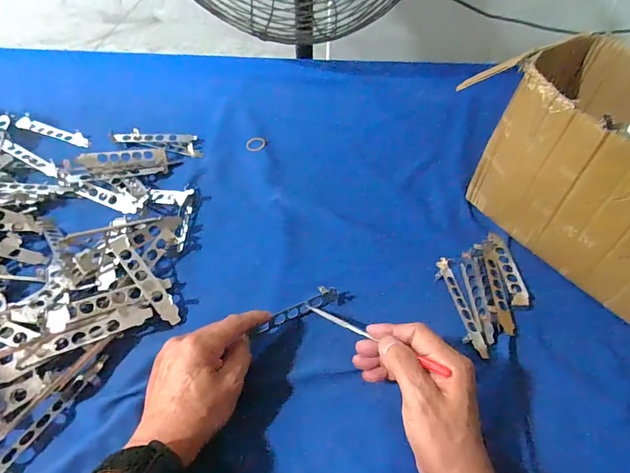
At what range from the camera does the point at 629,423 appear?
1.231 feet

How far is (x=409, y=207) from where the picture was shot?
1.823ft

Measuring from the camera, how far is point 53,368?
39.1 centimetres

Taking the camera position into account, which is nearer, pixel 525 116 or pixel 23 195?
pixel 525 116

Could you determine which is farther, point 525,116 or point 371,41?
point 371,41

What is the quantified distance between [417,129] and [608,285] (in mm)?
370

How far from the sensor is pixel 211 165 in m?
0.614

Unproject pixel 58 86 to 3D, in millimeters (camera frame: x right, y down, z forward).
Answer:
(-458, -268, 751)

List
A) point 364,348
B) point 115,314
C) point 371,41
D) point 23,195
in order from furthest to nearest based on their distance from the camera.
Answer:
1. point 371,41
2. point 23,195
3. point 115,314
4. point 364,348

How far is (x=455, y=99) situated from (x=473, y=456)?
59.8 centimetres

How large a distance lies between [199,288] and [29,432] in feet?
0.627

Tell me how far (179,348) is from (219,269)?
15.5cm

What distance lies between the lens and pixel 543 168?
43.2 centimetres

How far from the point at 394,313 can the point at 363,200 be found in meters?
0.182

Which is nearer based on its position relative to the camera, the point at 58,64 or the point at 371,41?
the point at 58,64

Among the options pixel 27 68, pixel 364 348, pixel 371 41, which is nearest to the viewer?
pixel 364 348

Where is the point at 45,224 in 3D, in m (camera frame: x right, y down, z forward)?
(-0.336, -0.014, 0.524)

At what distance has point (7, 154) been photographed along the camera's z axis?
60.0 cm

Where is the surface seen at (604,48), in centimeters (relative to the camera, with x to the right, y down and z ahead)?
(36.7, -23.8, 50.2)

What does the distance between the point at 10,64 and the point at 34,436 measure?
29.03 inches

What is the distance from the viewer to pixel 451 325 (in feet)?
1.428

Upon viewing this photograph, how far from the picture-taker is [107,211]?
554 mm

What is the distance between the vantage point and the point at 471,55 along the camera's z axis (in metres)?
1.006
